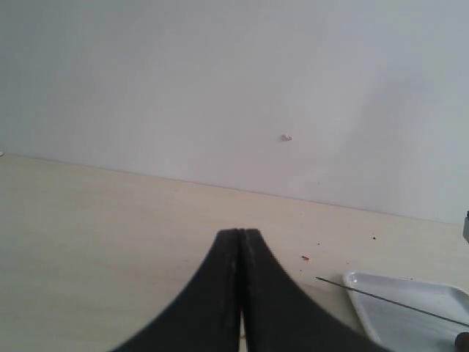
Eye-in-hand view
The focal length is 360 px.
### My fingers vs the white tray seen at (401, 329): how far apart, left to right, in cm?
right 19.8

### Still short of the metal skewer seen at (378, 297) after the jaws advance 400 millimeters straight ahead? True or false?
false

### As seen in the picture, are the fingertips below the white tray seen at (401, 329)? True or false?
false

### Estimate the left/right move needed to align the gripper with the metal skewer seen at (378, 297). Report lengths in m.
right 0.190

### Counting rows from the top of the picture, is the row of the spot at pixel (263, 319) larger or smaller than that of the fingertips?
larger

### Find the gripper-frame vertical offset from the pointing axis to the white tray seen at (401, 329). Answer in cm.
down 26.9

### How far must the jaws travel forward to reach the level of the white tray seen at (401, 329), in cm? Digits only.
23.4

